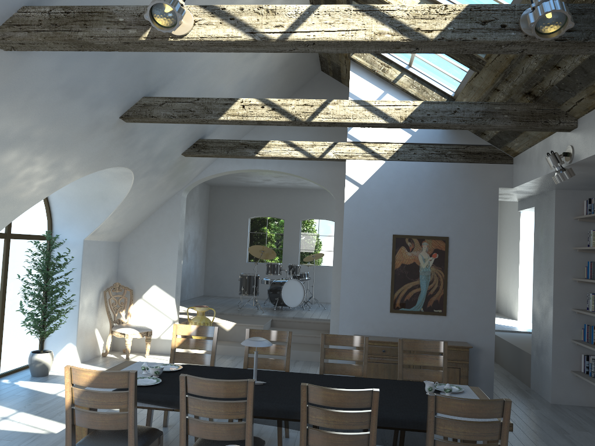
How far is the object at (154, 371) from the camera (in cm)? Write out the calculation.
Edges: (146, 366), (163, 366)
Actual span ≈ 13.6 cm
Span in pixels = 163 − 146 = 17 px
Focal length ≈ 520 px
Depth = focal length × actual span ÷ span in pixels = 520 × 13.6 ÷ 17 = 416.0 cm
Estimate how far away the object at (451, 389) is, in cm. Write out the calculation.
Edges: (435, 388), (464, 389)
Actual span ≈ 23.4 cm
Span in pixels = √((464 − 435)² + (389 − 388)²) = 29 px
Depth = focal length × actual span ÷ span in pixels = 520 × 23.4 ÷ 29 = 419.6 cm
